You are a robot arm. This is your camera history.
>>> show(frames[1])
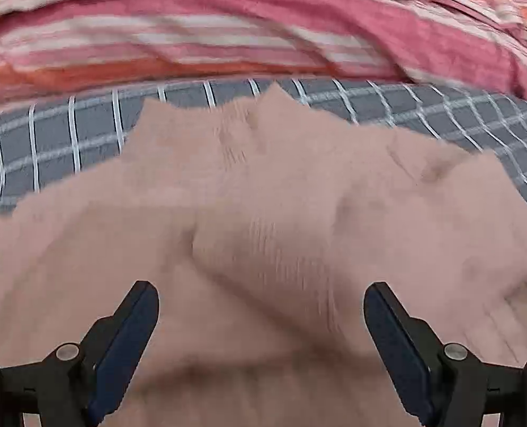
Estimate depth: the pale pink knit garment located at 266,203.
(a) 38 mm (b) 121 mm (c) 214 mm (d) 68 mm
(c)
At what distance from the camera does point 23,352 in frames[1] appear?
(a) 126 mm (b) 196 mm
(a)
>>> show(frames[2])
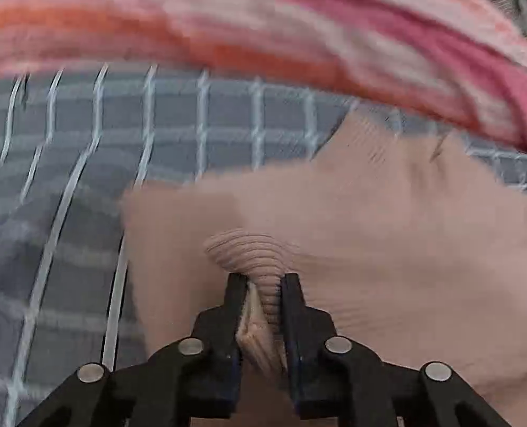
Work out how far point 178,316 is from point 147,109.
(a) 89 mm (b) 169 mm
(b)
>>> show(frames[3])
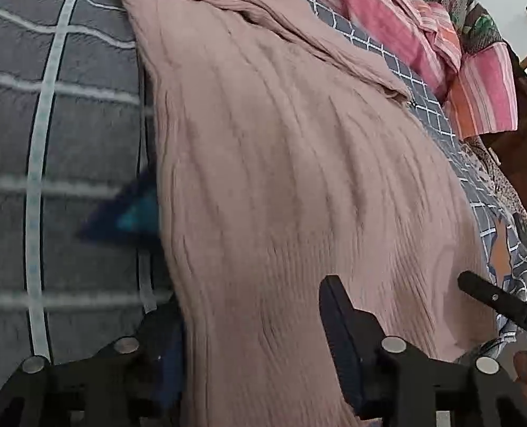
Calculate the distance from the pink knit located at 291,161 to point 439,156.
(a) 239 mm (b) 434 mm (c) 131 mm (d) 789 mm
(a)
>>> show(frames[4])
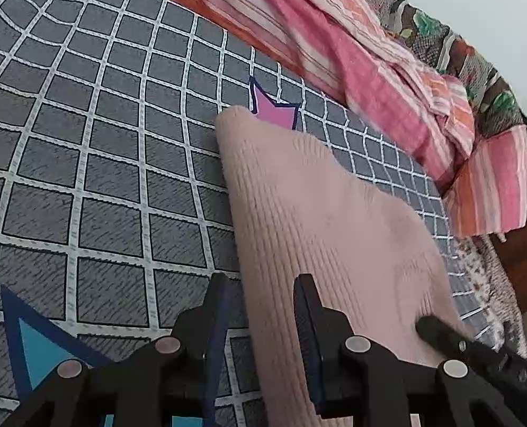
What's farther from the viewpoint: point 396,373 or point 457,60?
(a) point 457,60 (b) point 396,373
(a)
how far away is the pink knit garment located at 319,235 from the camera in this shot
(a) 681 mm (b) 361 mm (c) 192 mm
(c)
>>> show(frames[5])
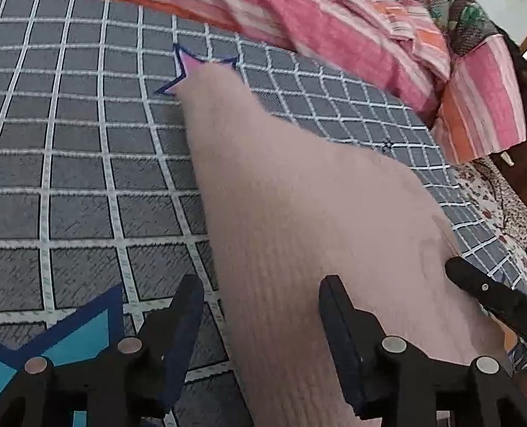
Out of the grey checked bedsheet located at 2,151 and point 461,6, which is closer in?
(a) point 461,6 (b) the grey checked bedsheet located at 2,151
(b)
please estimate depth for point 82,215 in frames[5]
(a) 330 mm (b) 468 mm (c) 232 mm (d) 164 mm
(d)
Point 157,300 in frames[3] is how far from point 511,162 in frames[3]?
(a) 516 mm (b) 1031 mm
(b)
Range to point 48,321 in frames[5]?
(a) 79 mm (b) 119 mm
(b)
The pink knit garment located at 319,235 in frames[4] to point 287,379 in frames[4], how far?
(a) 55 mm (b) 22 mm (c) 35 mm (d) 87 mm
(d)
